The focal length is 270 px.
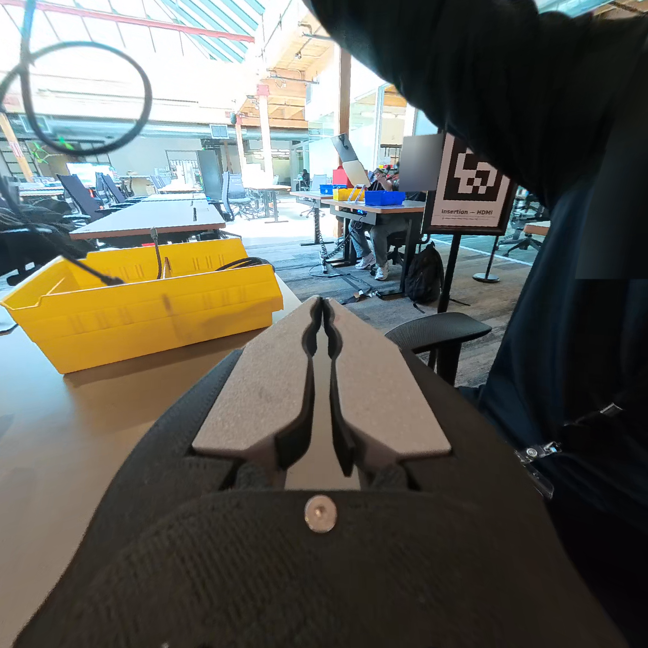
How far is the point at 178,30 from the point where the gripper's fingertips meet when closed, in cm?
702.8

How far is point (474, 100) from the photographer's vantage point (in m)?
0.277

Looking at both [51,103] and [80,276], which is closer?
[80,276]

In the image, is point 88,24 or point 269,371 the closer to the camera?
point 269,371

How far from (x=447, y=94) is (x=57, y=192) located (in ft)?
22.002

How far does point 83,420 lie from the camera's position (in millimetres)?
267

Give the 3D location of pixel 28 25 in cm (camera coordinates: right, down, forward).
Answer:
(-21.2, -21.5, 19.6)

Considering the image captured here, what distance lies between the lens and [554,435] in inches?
11.82

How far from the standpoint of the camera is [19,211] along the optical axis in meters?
0.326

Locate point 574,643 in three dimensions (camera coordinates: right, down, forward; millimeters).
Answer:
(34, 44, 37)

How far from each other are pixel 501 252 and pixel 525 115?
4249mm

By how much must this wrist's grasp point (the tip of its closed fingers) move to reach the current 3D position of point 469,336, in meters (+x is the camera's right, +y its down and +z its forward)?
(0.287, 0.039, 0.381)

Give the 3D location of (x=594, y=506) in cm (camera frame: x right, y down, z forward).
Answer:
(26.9, 18.1, 27.0)

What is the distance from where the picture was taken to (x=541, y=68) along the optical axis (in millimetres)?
258

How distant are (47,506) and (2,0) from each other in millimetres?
7125

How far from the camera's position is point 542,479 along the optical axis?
0.969ft

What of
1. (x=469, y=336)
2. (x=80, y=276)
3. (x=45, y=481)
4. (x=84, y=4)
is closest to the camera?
(x=45, y=481)

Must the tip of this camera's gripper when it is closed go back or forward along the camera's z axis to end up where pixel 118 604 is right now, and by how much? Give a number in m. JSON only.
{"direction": "back", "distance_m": 0.113}

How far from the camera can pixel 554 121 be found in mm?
276

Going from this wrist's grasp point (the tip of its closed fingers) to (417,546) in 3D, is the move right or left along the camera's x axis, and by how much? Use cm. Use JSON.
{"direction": "right", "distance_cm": 1.6}

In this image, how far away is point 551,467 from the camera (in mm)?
292

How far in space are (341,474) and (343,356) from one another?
164 millimetres

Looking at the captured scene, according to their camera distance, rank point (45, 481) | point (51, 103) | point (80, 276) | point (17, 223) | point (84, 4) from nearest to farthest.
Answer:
point (45, 481), point (80, 276), point (17, 223), point (84, 4), point (51, 103)

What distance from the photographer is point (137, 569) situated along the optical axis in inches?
1.70

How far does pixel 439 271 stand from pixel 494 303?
0.549 metres

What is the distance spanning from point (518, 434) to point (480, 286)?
2.718 metres

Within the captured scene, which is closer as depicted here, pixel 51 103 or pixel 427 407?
pixel 427 407
